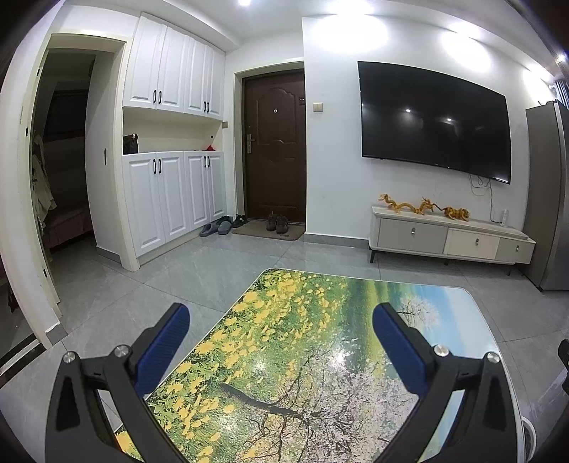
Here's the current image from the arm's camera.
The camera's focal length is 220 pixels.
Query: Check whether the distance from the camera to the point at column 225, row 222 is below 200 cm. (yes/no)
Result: no
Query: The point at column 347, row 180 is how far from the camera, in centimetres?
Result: Along the camera's viewing axis, the point at column 347, row 180 is 178.5 cm out.
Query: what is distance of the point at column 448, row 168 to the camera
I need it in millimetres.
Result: From where the picture was taken, the point at column 448, row 168 is about 1364 mm away.
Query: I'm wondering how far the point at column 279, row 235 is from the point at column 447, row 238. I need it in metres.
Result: The segment joining the point at column 447, row 238 and the point at column 279, row 235 has a length of 1.618 m.
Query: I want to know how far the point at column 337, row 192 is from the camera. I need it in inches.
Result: The camera is separated from the point at column 337, row 192 by 73.2 in.
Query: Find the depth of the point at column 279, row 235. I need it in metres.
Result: In camera coordinates, the point at column 279, row 235 has a depth of 2.279 m.
